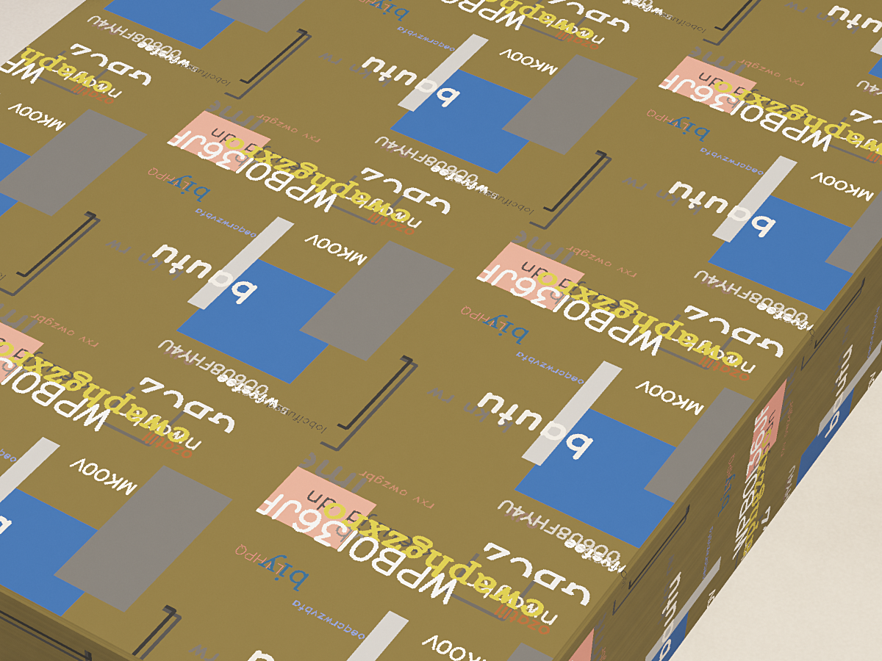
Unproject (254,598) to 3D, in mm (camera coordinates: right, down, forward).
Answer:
(-33, 47, 446)

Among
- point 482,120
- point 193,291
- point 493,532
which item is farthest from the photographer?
point 482,120

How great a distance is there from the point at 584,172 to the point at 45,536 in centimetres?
14.7

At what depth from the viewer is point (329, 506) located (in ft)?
1.519

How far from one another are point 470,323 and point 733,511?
0.209 ft

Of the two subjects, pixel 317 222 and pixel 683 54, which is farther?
pixel 683 54

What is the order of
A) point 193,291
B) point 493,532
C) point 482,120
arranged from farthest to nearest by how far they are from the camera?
point 482,120 → point 193,291 → point 493,532

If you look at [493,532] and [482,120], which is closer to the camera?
[493,532]

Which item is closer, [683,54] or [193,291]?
[193,291]

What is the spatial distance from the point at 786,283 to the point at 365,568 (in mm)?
114

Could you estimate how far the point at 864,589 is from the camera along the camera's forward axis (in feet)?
1.709

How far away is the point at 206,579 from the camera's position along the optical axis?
44.9 centimetres

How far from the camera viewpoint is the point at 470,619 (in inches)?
17.49

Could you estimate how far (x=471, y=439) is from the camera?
0.477m

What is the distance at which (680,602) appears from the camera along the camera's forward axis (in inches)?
19.49

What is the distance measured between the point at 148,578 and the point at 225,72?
147mm

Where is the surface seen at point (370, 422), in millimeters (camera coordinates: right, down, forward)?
(-13, 17, 479)

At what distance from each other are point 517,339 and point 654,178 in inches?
2.32

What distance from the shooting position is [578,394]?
1.597ft

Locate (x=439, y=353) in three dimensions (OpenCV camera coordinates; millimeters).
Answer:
(0, 4, 494)

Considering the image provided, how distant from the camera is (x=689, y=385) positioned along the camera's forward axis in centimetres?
48.9

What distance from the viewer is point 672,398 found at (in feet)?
1.597

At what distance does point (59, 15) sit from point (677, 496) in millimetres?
261
